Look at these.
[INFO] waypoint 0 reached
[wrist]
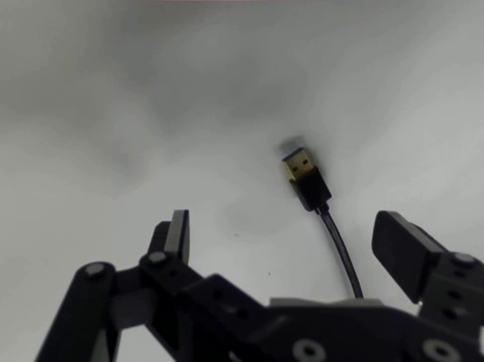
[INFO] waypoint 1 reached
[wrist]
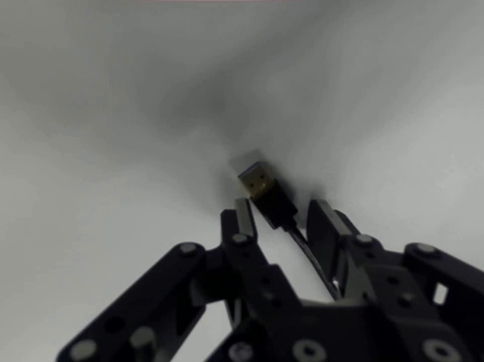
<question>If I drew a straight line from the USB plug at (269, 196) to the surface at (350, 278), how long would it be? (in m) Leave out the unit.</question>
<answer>0.053</answer>
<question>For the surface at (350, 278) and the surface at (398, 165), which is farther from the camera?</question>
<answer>surface at (398, 165)</answer>
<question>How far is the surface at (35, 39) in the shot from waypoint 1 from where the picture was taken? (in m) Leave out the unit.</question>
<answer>0.130</answer>
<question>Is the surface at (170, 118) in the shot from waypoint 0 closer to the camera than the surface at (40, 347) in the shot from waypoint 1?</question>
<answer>Yes</answer>
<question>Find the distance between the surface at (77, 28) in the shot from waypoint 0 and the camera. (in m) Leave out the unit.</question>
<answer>0.138</answer>
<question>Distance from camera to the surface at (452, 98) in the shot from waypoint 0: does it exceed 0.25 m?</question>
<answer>No</answer>
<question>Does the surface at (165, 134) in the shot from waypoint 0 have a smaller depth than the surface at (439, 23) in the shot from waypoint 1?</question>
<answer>No</answer>
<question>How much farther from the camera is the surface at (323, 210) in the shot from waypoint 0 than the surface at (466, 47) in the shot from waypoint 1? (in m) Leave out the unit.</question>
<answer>0.041</answer>
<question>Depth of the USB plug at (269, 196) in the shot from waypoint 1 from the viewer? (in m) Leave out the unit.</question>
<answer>0.159</answer>
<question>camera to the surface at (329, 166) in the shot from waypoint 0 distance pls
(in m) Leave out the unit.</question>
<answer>0.179</answer>
